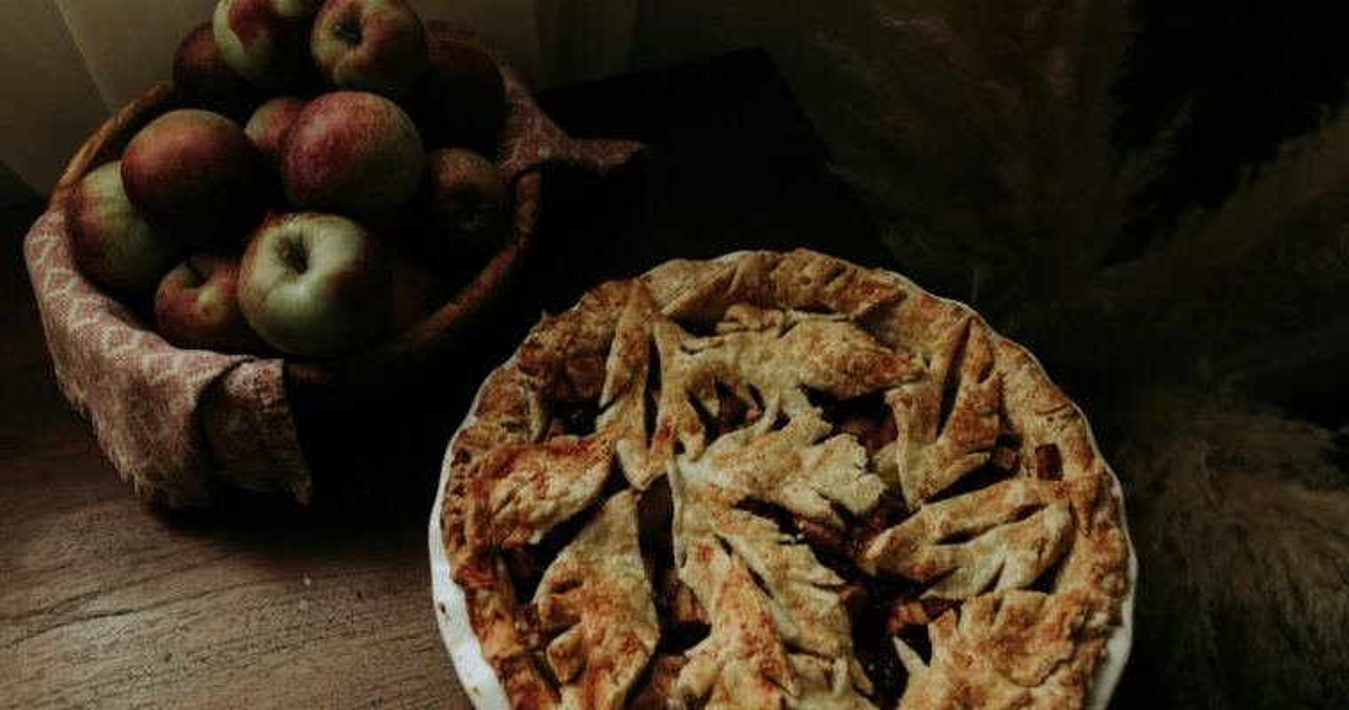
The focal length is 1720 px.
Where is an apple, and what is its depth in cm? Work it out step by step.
Pixel: (315, 284)
Edge pixels: (244, 254), (387, 315)
Apparent span = √((387 − 244)² + (315 − 254)²) = 155 px
True span ≈ 6.7 cm
Depth = focal length × true span ÷ apparent span = 1720 × 6.7 ÷ 155 = 74.3 cm
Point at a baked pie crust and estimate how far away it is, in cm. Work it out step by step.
Pixel: (781, 501)
Edge pixels: (451, 474), (1122, 528)
Apparent span = √((1122 − 451)² + (528 − 474)²) = 673 px
True span ≈ 28.0 cm
Depth = focal length × true span ÷ apparent span = 1720 × 28.0 ÷ 673 = 71.6 cm
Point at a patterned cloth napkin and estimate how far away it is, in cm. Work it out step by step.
Pixel: (215, 391)
Edge pixels: (93, 428), (625, 141)
Apparent span = √((625 − 93)² + (428 − 141)²) = 604 px
True span ≈ 26.6 cm
Depth = focal length × true span ÷ apparent span = 1720 × 26.6 ÷ 604 = 75.7 cm
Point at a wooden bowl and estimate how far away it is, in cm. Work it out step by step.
Pixel: (382, 352)
Edge pixels: (77, 153), (467, 334)
Apparent span = √((467 − 77)² + (334 − 153)²) = 430 px
True span ≈ 19.1 cm
Depth = focal length × true span ÷ apparent span = 1720 × 19.1 ÷ 430 = 76.4 cm
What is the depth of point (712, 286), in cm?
77.3
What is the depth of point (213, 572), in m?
0.768
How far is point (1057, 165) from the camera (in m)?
0.779
